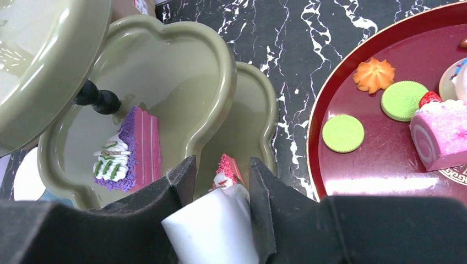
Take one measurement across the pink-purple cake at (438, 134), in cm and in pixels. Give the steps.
True size ≈ 6.2 cm
Opposite edges: (438, 102), (438, 169)
Size in the image = 169 − 102 = 67 px
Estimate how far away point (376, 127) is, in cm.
26.3
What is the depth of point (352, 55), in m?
0.276
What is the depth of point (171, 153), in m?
0.206
